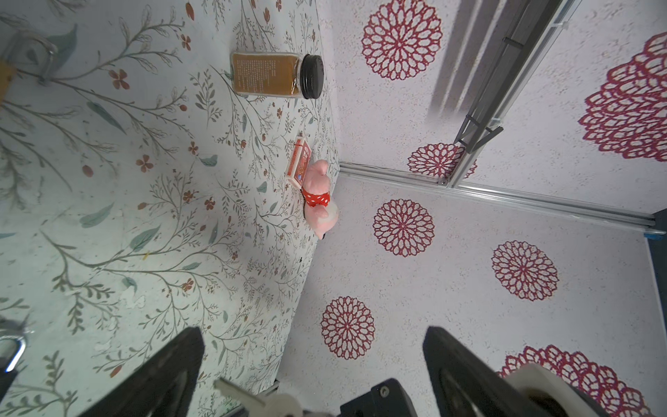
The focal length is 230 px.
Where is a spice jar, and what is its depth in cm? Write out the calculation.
Pixel: (279, 74)
Edge pixels: (233, 71), (323, 77)
Size in the image = sqrt((323 - 233)**2 + (77 - 71)**2) = 90 px
Physical size ~ 10.7 cm
Distance from the camera = focal length * physical size / size in the image = 230 * 10.7 / 90 = 27.3 cm
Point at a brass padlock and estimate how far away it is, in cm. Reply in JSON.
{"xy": [52, 51], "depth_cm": 14.3}
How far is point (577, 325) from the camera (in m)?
0.627
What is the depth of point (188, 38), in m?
0.225
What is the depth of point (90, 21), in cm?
15.6
